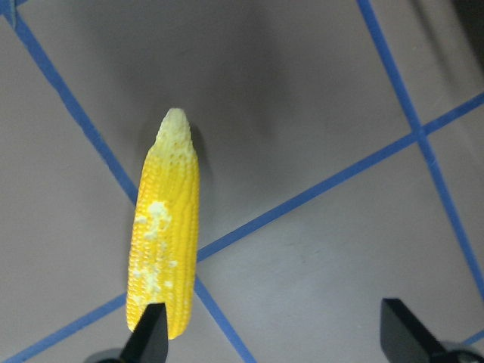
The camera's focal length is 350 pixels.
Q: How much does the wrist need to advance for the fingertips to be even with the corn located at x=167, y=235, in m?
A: 0.099
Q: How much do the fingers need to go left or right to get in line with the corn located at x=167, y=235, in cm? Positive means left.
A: +7.0
